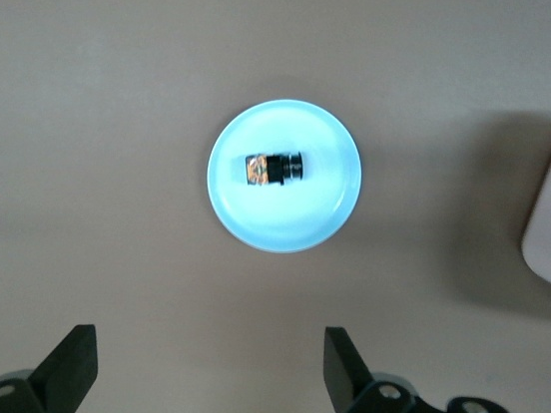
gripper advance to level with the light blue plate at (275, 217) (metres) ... 0.330
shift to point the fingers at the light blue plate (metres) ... right 0.061, then up 0.013
